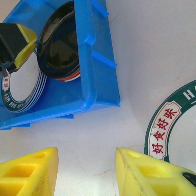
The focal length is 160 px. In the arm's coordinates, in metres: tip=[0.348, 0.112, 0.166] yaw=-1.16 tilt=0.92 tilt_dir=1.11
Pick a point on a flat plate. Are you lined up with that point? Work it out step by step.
Flat plate: at (22, 96)
Going straight down, the gripper lands at: (158, 141)
Error right in the picture ≈ -0.299 m
Error up in the picture ≈ 0.092 m
Picture right, in the arm's axes = (cos(yaw), sin(yaw)) = (cos(-1.16), sin(-1.16)) = (0.399, -0.917)
Picture up, in the arm's axes = (-sin(yaw), cos(yaw)) = (0.917, 0.399)
Move = error right × picture right + error up × picture up = -0.299 × (0.399, -0.917) + 0.092 × (0.917, 0.399) = (-0.035, 0.311) m
Target = tip + move = (0.348, 0.112) + (-0.035, 0.311) = (0.313, 0.423) m
Distance to move = √((-0.035)² + 0.311²) = 0.313 m
Lined up (within 0.02 m)? 0.313 ≥ 0.02, so no
